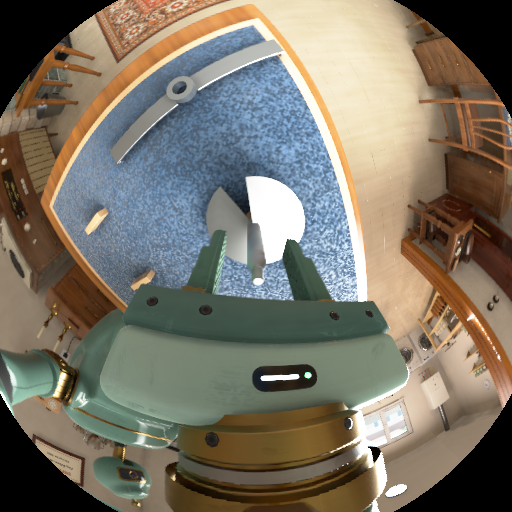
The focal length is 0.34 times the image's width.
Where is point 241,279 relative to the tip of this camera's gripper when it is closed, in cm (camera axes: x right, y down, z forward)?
(-2.1, 4.5, 10.2)

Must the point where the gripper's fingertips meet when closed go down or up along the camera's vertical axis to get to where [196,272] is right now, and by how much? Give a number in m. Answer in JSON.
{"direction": "down", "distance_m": 0.019}

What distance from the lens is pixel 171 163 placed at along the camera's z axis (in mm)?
162

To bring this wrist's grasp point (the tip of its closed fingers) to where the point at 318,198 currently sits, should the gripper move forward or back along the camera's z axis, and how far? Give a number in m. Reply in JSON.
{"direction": "forward", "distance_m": 0.040}

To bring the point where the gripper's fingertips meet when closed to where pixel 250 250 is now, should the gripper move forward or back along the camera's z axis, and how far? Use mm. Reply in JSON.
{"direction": "back", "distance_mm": 21}

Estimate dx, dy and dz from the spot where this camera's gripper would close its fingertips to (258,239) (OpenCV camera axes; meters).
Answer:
(0.003, -0.003, -0.008)

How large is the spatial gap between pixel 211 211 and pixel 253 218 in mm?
51

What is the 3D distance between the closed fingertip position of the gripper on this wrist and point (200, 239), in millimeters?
96

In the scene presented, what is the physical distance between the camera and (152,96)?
4.43 inches

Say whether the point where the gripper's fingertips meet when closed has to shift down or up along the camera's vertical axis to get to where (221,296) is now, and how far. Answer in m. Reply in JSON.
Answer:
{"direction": "down", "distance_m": 0.026}

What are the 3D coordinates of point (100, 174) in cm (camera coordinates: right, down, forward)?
(-21.1, -11.1, 15.2)

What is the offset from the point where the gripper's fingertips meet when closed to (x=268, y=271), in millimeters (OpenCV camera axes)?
(18, 32, 96)

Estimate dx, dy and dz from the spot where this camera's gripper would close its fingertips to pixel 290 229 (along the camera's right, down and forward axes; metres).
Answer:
(0.038, -0.018, 0.032)

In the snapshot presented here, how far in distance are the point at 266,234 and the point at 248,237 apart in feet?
0.130

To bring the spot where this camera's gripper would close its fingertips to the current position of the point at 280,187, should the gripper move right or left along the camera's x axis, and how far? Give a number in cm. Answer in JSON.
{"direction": "right", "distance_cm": 2.4}

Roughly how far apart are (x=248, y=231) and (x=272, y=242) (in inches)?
1.62

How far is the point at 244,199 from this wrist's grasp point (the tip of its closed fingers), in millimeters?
67

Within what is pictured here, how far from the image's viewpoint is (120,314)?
0.424 meters

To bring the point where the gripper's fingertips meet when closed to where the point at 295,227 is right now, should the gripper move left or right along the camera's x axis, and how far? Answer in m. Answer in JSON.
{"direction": "right", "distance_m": 0.043}

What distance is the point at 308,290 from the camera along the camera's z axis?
96 millimetres
